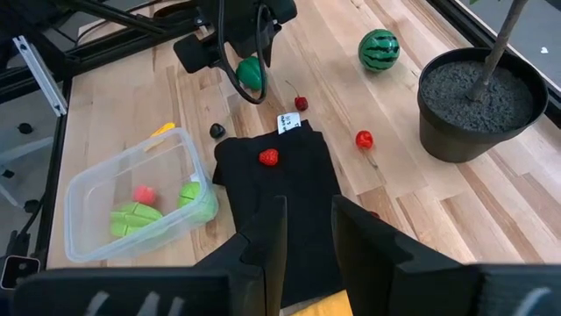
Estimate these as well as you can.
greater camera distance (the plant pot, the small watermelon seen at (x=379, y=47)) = the small watermelon
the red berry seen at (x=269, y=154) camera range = 15.8 inches
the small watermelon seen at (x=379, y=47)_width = 2.3 inches
